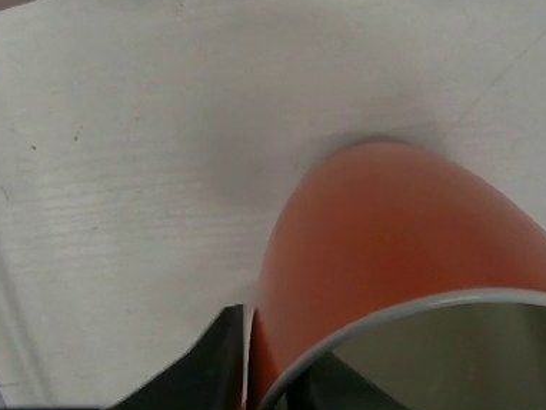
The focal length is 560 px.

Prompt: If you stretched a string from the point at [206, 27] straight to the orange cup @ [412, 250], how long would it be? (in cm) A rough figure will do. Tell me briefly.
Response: It's about 11 centimetres.

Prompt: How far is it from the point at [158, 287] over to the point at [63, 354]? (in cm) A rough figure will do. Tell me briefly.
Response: I get 5 centimetres.

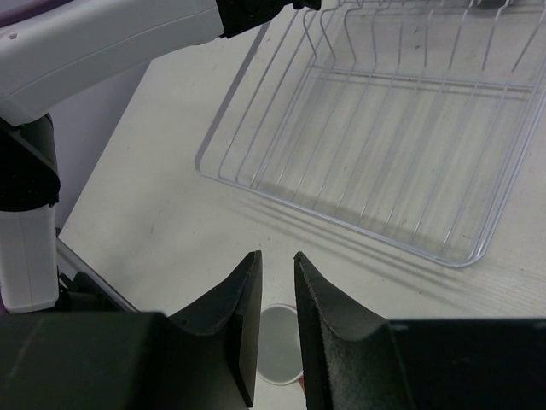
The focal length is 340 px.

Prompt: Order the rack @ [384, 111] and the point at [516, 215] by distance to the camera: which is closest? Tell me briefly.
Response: The point at [516, 215] is nearer the lens.

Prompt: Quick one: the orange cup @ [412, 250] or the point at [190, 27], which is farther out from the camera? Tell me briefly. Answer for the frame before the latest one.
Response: the point at [190, 27]

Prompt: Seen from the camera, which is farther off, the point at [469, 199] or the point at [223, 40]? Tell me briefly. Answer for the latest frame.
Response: That would be the point at [223, 40].

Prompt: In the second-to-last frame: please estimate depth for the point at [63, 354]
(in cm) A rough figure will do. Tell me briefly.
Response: It's roughly 22 centimetres from the lens.

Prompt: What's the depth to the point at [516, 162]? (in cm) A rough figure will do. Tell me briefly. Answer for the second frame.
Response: I'd say 33 centimetres.

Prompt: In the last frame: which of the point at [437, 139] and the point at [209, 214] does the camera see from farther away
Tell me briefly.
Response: The point at [209, 214] sits farther back.

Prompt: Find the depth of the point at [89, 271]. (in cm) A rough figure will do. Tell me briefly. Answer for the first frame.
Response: The camera is 21 centimetres from the point at [89, 271].

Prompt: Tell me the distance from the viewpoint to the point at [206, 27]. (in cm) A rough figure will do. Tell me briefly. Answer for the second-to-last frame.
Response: Around 17 centimetres.

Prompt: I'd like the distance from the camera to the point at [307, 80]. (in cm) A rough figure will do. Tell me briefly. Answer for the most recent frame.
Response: Approximately 50 centimetres.

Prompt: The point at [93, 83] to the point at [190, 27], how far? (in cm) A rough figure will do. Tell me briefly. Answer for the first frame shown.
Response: It comes to 4 centimetres.

